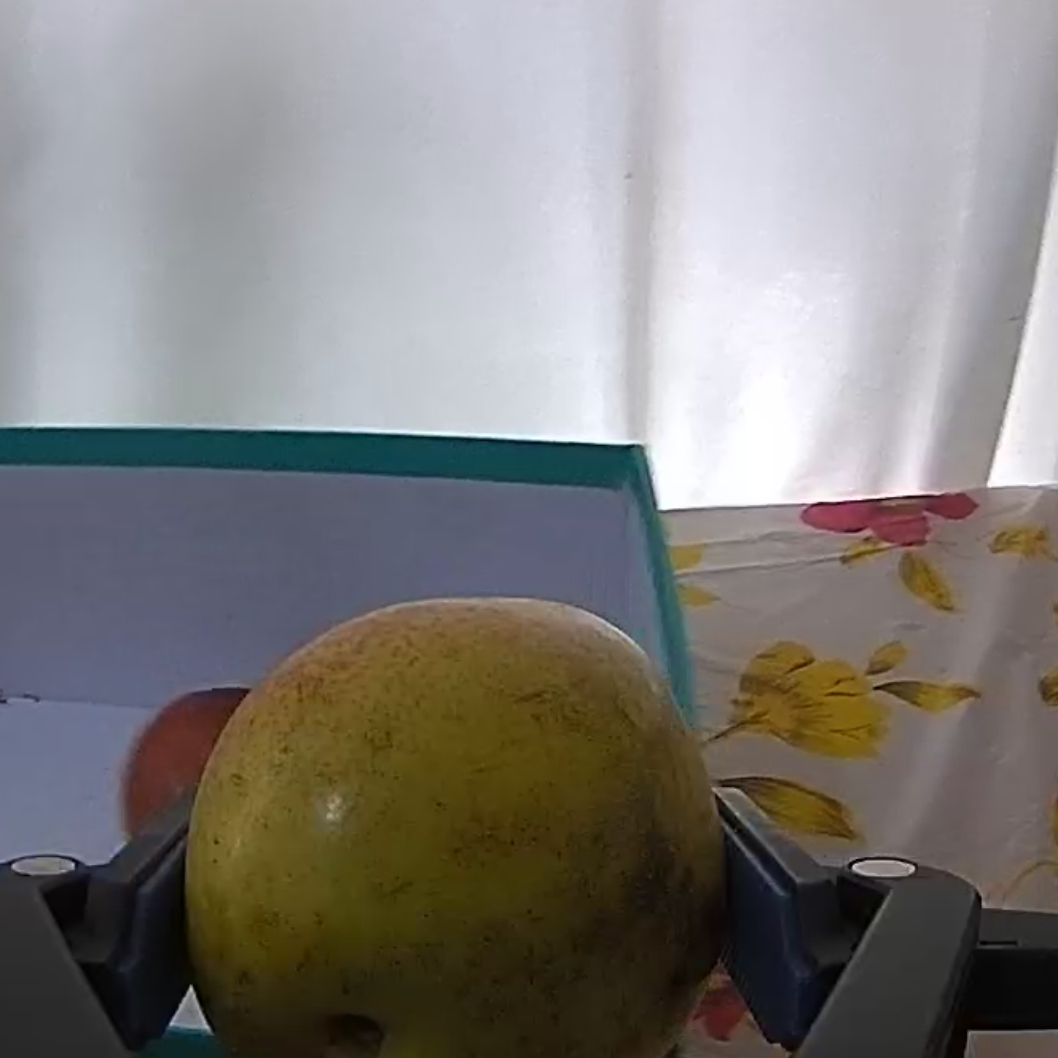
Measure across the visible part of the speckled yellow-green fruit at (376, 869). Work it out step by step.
True size: about 5.0 cm
Edge pixels: (187, 869), (722, 869)
Apparent size = 722 - 187 = 535 px
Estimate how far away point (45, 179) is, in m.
0.427
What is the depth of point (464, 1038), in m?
0.096
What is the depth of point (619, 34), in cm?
41.9
